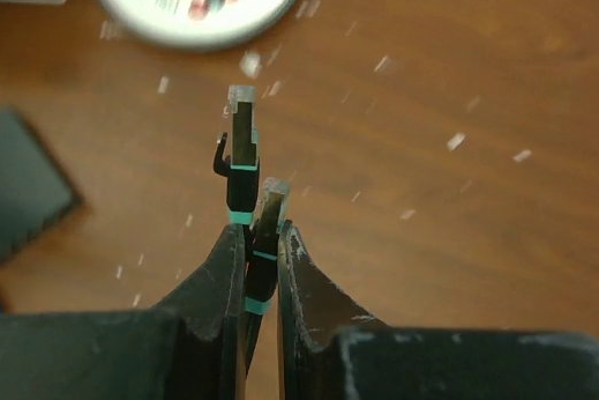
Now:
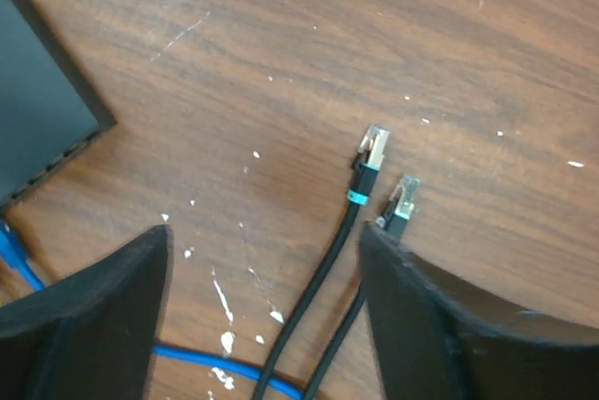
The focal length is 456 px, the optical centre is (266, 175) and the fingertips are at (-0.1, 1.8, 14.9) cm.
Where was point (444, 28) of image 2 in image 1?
[312, 132]
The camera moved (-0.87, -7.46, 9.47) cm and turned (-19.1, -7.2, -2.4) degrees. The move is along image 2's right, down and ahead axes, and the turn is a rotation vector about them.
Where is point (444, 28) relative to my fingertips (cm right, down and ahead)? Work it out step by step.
Match in image 1: (312, 132)
Lens distortion: small
Without the rotation = (312, 132) rotated by (19.1, 7.2, 2.4) degrees = (384, -32)
Disparity in x = 384 - 444 = -60 px
Pixels from centre = 384 - 266 = 118 px
Depth = (focal length * move right - pixels from centre * move ahead) / disparity = (456 * (-0.87) - 118 * 9.47) / (-60) = (-396.72 - 1117.46) / (-60) = -1514.18 / (-60) = 25.2 cm
Right of the camera ≈ 10.0 cm
Down from the camera ≈ -8.3 cm
Offset = (right, down, depth) - fingertips = (10.0, -8.3, 25.2) - (-0.1, 1.8, 14.9) = (10.1, -10.1, 10.3) cm
Between the fingers? no
